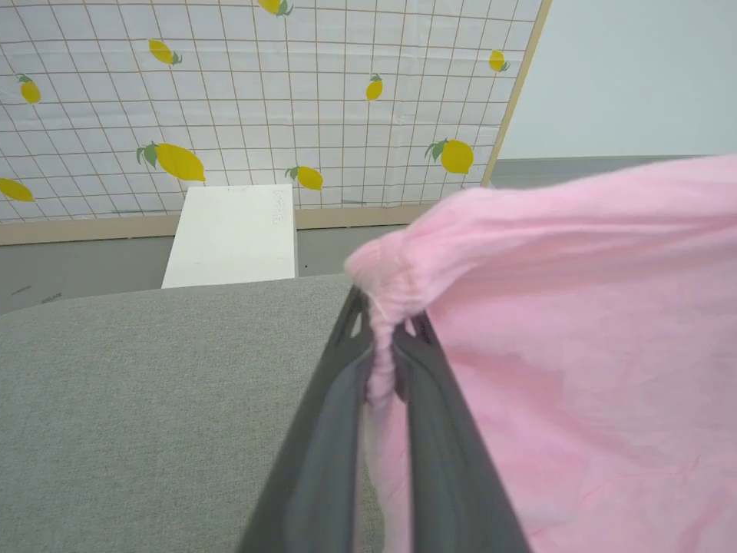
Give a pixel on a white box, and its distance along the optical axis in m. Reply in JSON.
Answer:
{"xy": [231, 233], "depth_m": 0.709}

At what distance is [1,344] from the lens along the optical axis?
1.041 ft

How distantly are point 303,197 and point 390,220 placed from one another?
22.7cm

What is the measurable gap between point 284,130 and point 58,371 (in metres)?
0.563

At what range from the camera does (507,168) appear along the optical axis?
110.8 centimetres

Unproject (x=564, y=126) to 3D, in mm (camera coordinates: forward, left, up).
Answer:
(1037, -554, 426)

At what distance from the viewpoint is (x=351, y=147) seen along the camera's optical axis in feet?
2.531

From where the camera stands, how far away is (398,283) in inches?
3.71

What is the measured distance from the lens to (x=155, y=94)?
24.61 inches

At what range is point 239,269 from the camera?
65.4 cm

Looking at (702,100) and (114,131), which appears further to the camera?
(702,100)

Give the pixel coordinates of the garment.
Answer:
(630, 322)

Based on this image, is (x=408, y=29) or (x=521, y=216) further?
(x=408, y=29)

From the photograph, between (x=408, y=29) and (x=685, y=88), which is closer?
(x=408, y=29)

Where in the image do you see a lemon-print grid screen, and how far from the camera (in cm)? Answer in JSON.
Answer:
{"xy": [223, 100], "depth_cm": 65.5}

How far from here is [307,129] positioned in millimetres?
726

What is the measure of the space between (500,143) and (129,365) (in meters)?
0.803

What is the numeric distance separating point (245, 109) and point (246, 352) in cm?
53.3

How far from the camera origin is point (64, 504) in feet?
0.774

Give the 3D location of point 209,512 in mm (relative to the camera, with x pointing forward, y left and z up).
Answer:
(237, 100, -150)
